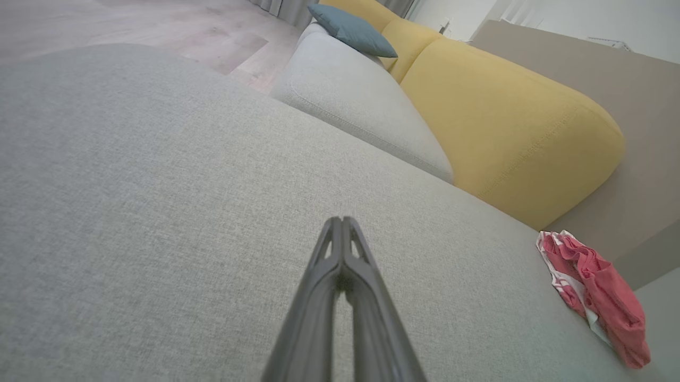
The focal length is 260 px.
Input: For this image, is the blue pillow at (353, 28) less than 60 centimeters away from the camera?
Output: No.
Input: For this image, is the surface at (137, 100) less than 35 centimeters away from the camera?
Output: Yes.
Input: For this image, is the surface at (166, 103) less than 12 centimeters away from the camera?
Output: No.
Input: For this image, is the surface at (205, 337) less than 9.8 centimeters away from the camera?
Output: No.
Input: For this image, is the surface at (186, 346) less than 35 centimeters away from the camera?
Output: Yes.
